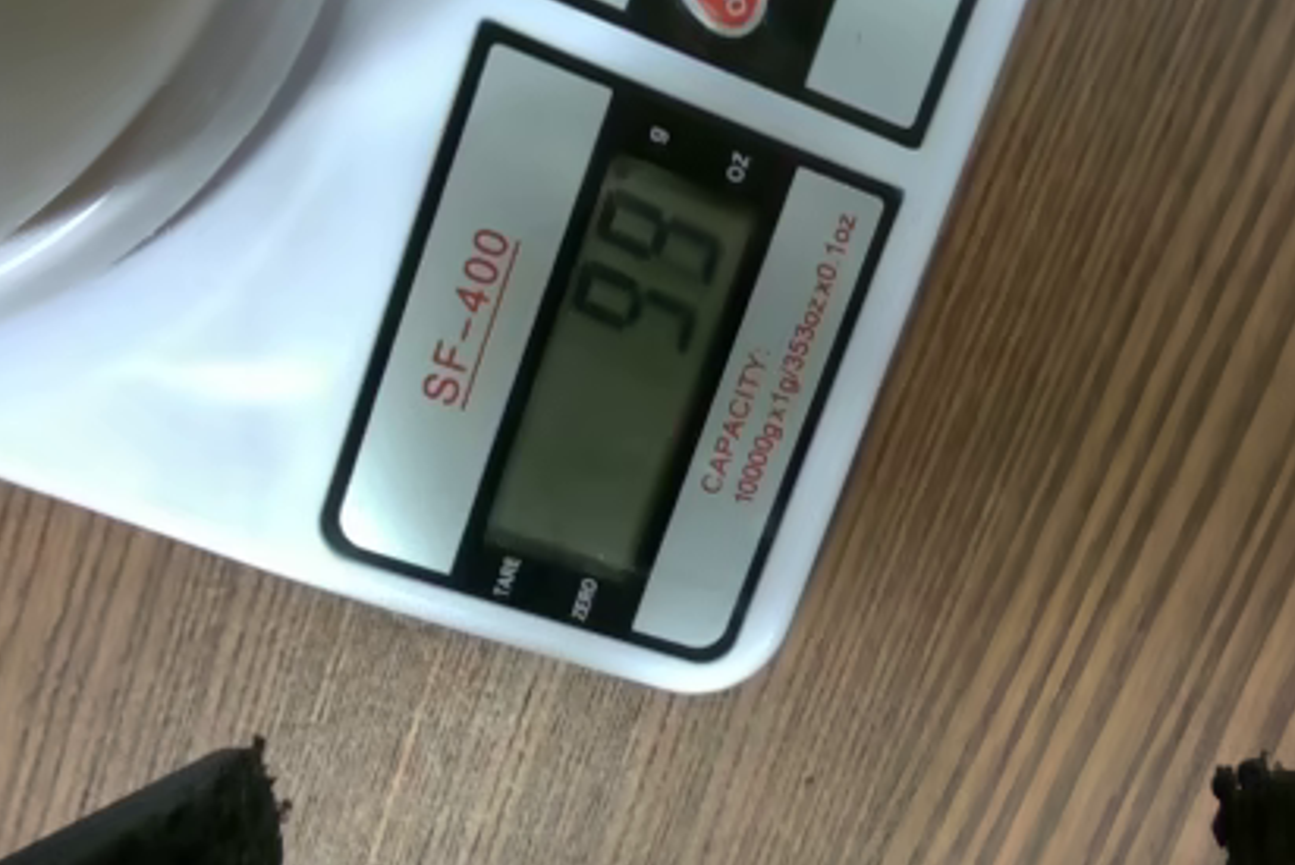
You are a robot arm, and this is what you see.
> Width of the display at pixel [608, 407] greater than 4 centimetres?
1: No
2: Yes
1: No
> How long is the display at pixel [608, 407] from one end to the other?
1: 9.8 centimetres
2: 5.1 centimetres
2: 5.1 centimetres
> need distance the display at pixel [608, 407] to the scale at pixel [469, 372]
1.8 centimetres
